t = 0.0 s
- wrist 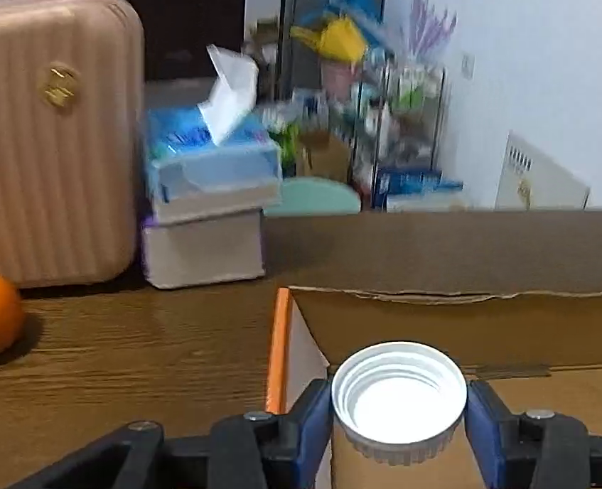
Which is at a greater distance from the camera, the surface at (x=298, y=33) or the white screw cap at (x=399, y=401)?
the surface at (x=298, y=33)
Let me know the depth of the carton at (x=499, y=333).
approximately 332 millimeters
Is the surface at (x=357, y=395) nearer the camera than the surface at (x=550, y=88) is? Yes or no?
yes
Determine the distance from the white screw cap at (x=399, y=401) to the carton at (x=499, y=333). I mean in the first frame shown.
approximately 214 millimeters
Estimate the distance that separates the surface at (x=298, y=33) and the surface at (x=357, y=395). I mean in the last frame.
approximately 2714 millimeters
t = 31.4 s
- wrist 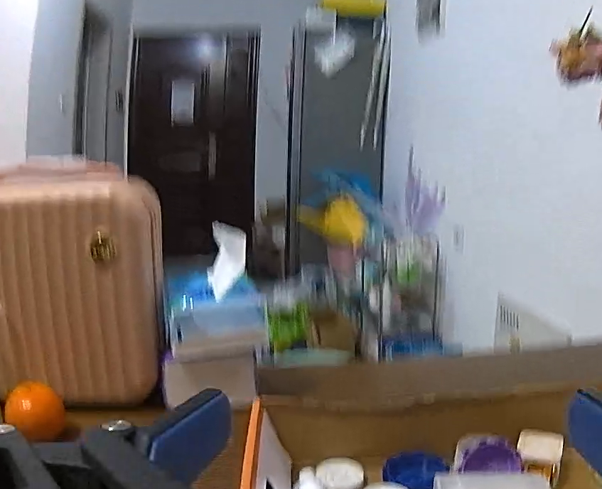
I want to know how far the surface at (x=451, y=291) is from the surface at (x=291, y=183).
approximately 1389 millimeters
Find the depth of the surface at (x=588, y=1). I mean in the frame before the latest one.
approximately 1050 millimeters
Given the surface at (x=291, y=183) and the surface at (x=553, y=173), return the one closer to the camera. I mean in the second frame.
the surface at (x=553, y=173)
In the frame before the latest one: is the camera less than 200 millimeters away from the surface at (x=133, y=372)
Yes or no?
no
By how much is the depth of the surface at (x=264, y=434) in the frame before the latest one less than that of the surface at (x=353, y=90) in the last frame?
2905 millimeters
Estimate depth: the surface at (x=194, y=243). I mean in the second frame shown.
approximately 4784 millimeters
